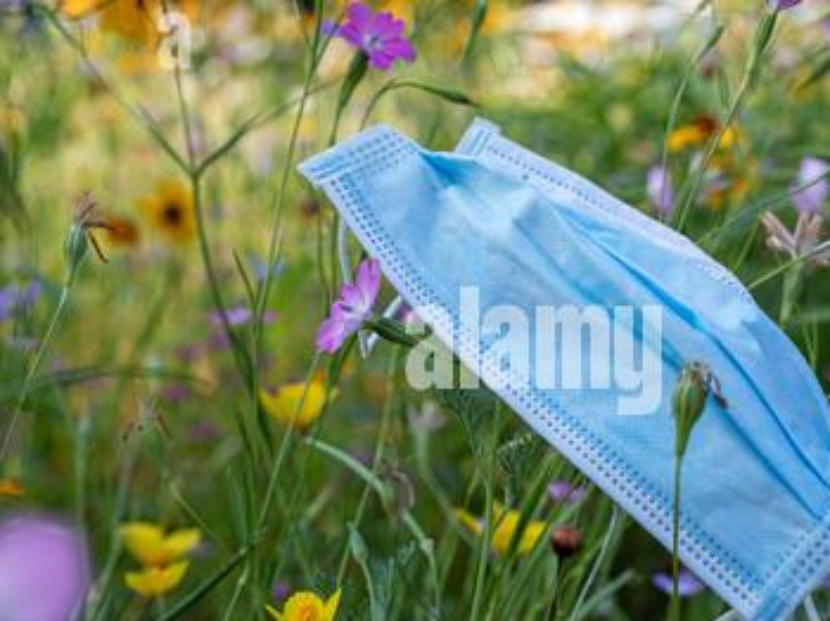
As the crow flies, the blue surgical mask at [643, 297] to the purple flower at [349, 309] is 78 mm.
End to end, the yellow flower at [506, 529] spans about 27 mm.
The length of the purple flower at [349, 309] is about 27 mm.
